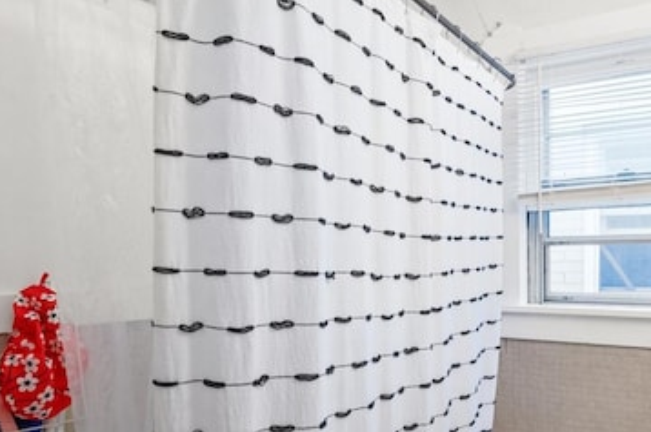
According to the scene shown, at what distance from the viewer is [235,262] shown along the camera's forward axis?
3.09ft

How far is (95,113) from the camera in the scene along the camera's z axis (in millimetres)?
1088

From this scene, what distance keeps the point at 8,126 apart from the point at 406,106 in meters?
0.95

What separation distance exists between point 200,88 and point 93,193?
0.96 feet

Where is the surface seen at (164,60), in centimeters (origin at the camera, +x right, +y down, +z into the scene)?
(-25, -24, 93)

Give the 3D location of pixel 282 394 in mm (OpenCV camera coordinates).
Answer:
(-74, 318, 1012)

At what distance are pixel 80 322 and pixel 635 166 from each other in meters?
1.91

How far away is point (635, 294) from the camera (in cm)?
209

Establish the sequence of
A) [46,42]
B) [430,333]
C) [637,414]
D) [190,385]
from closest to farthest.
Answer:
[190,385] < [46,42] < [430,333] < [637,414]

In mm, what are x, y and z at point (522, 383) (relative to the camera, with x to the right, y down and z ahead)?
(782, 666, 2206)

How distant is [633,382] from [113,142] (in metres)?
1.87

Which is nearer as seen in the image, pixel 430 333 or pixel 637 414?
pixel 430 333

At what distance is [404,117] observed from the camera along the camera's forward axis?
1.41 metres

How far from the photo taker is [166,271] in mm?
911

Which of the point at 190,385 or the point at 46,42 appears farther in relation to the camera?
the point at 46,42

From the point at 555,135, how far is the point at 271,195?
1.62 meters

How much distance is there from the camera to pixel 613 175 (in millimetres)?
2109

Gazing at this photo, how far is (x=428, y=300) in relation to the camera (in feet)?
4.75

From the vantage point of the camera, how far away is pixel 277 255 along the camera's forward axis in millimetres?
1007

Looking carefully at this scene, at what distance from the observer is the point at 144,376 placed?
3.43ft

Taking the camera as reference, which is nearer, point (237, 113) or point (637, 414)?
point (237, 113)

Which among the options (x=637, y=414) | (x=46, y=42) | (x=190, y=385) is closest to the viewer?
(x=190, y=385)

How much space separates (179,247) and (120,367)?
11.0 inches
